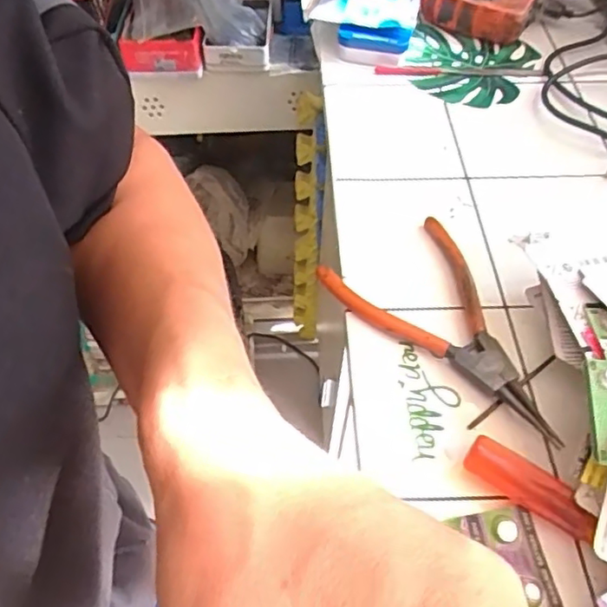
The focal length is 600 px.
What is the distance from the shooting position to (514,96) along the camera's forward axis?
512 millimetres

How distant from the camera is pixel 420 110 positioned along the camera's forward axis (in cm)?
49.3

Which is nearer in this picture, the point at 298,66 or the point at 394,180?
the point at 394,180

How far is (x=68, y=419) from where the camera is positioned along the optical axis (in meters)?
0.212

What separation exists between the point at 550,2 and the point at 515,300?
1.106 ft

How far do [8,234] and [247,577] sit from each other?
0.130 meters

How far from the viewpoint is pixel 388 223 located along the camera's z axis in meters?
0.433

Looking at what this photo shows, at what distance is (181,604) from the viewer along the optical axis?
0.133m

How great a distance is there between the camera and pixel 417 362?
0.359 metres

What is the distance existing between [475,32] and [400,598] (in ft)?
1.806

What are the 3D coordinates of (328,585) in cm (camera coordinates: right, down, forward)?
(0.5, 5.9, 12.7)

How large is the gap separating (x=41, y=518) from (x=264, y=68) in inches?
25.83

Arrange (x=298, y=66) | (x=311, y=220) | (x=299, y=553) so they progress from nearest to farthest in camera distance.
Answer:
(x=299, y=553) < (x=298, y=66) < (x=311, y=220)

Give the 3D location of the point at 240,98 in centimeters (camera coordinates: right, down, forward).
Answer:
(-8.3, -27.0, 77.0)

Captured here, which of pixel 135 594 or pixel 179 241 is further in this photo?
pixel 135 594

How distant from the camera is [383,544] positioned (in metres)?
0.132

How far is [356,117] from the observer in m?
0.491

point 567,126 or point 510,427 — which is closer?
point 510,427

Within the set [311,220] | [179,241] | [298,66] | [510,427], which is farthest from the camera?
[311,220]

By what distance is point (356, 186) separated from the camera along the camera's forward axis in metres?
0.446

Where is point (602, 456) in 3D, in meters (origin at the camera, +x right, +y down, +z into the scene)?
(0.138, 0.070, 0.282)

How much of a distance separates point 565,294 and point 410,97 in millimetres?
247

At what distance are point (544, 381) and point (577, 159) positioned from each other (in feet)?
0.658
